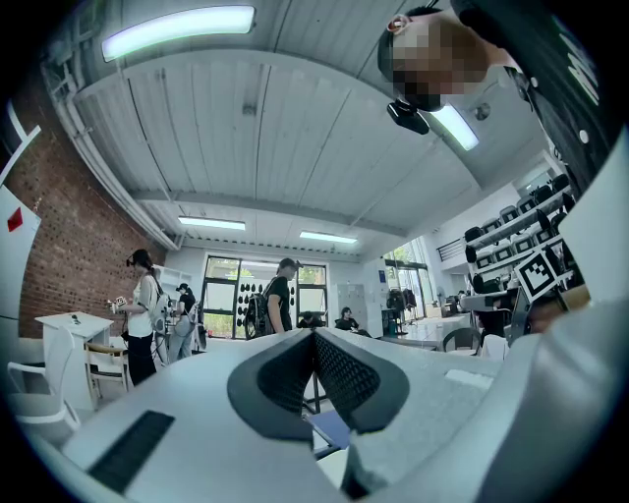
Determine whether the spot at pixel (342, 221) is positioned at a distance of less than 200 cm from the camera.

no

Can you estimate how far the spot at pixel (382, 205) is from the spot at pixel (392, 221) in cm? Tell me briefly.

The distance is about 72 cm.

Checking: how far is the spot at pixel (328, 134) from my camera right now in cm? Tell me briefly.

The camera is 143 cm from the spot at pixel (328, 134).

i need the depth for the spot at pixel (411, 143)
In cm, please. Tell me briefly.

The spot at pixel (411, 143) sits about 143 cm away.

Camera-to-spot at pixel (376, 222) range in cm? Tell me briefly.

I'd estimate 321 cm.

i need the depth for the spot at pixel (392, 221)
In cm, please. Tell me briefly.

Looks like 314 cm.

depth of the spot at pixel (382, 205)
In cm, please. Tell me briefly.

Around 264 cm.

